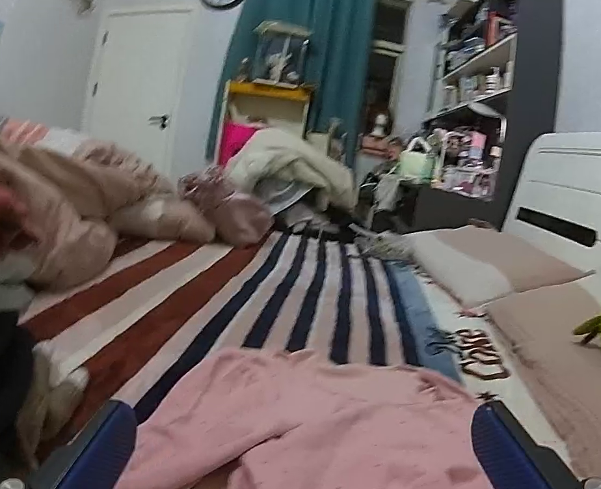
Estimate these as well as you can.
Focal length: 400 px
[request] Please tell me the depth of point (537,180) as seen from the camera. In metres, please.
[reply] 1.37
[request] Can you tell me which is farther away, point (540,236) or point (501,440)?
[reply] point (540,236)
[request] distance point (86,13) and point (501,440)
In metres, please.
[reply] 3.90
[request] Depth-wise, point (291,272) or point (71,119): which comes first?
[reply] point (291,272)
